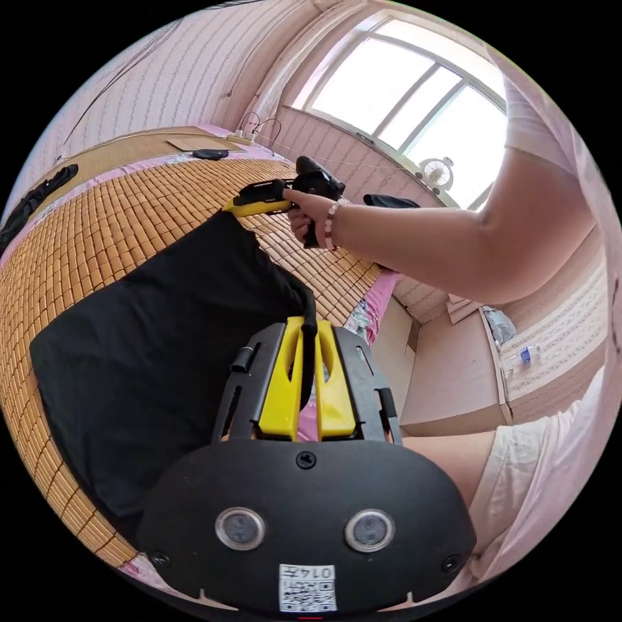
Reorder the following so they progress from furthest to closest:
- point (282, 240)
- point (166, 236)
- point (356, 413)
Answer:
point (282, 240) > point (166, 236) > point (356, 413)

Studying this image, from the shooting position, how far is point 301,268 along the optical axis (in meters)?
0.44

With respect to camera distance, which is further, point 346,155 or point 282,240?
point 346,155

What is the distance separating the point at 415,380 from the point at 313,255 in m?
1.29

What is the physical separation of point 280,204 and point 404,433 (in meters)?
1.44

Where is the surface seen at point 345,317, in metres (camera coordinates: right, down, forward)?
(0.078, 0.001, 0.435)

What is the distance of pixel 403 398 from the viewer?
117.1cm

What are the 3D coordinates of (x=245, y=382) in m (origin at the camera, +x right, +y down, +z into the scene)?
(-0.030, 0.029, 0.075)

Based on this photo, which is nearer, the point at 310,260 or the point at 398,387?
the point at 310,260

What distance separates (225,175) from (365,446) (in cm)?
83.4

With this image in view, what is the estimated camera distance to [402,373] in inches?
50.48

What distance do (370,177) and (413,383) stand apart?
5.627 ft

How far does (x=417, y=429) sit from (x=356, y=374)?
4.270ft

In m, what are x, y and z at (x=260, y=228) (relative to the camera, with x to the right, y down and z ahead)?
(-0.144, -0.241, 0.450)

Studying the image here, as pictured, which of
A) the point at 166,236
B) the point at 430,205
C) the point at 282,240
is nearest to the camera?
the point at 166,236

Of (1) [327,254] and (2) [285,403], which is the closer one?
(2) [285,403]

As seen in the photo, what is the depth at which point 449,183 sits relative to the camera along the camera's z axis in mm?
949

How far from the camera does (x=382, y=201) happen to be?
1.842 feet

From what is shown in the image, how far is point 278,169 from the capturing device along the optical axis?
2.540ft

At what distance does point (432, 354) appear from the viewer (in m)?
1.30

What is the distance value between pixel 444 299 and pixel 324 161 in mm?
1752

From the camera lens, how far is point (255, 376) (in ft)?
0.25

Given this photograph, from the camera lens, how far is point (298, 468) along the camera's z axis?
0.140 feet
